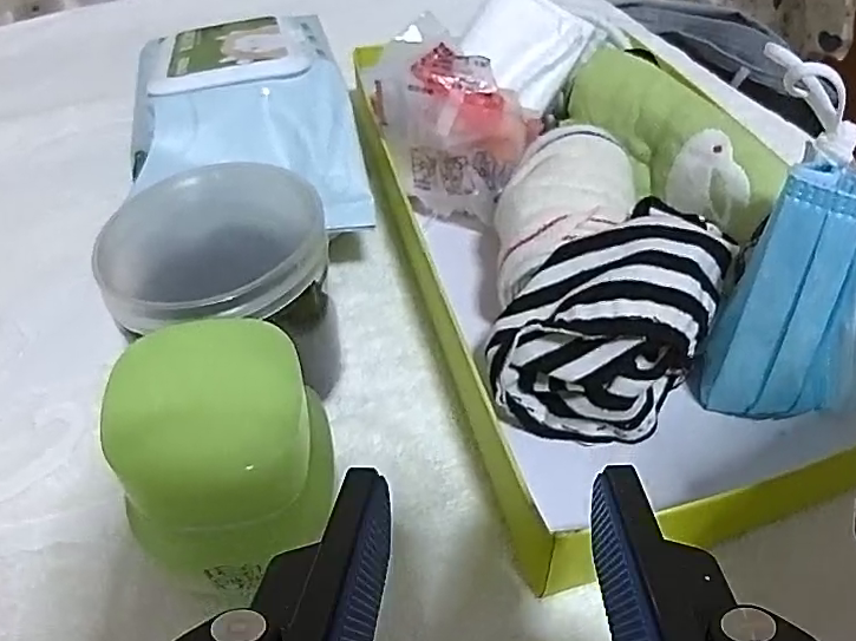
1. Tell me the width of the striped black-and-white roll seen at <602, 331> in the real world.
approx. 0.054m
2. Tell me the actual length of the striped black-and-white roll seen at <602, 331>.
approx. 0.077m
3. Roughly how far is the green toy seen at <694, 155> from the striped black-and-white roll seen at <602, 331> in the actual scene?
approx. 0.092m
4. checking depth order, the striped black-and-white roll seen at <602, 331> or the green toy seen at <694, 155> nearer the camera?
the striped black-and-white roll
